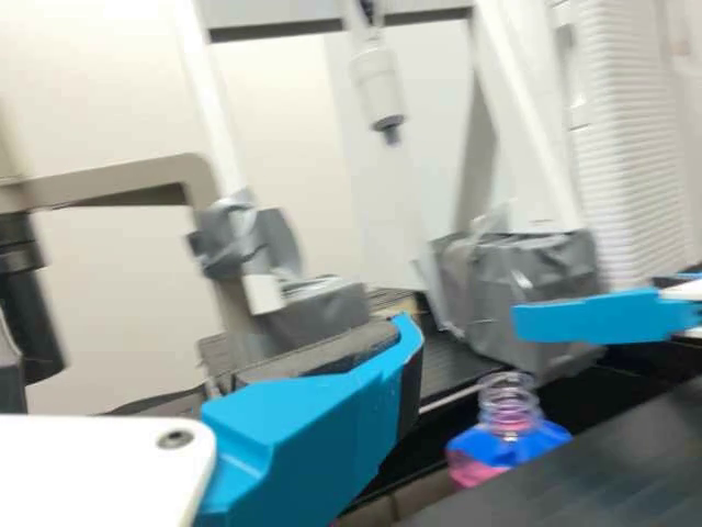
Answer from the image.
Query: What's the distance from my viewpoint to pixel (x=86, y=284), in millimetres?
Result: 1012
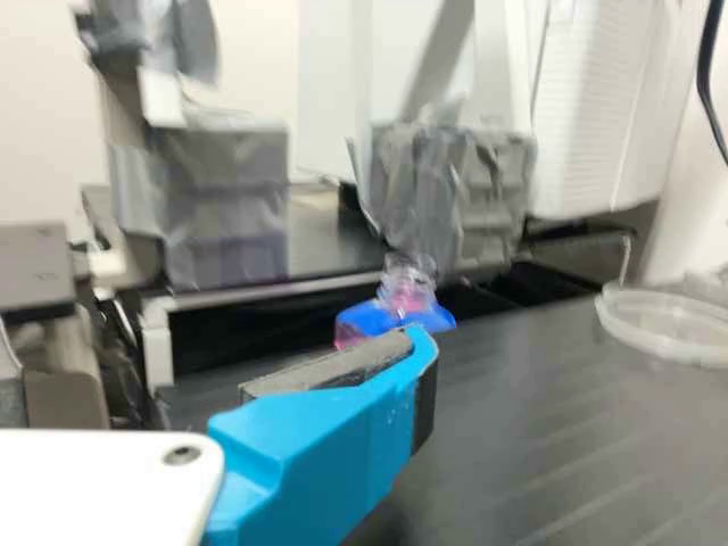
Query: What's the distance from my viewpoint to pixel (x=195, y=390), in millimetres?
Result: 234
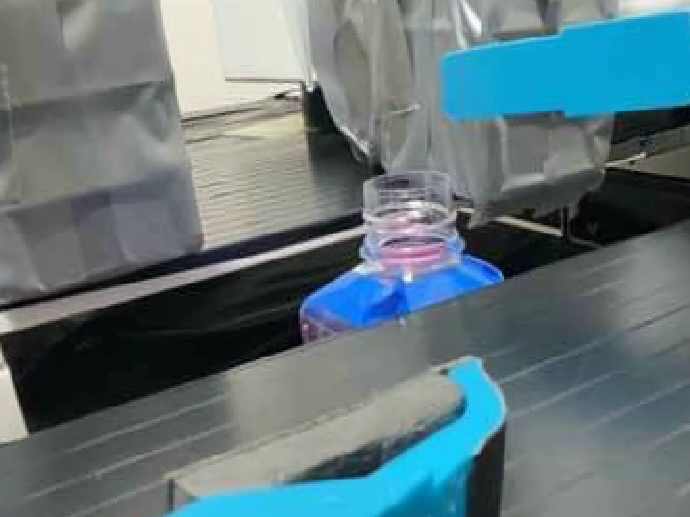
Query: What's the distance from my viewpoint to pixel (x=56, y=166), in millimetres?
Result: 330
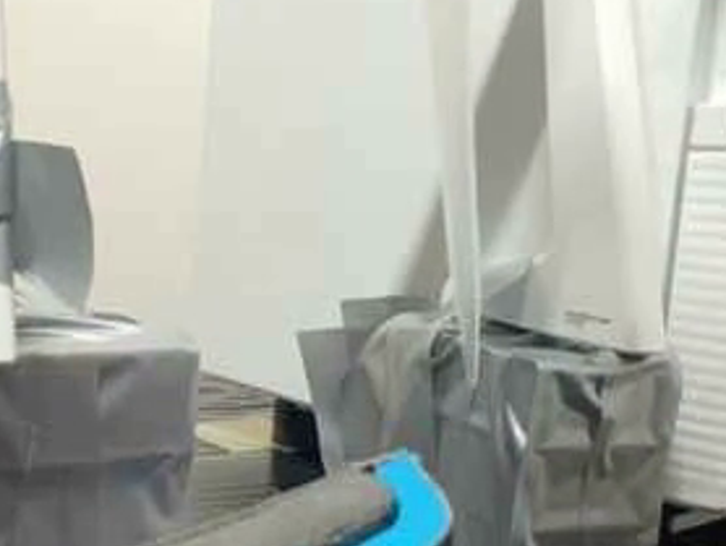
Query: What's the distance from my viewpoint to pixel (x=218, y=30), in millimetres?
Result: 760
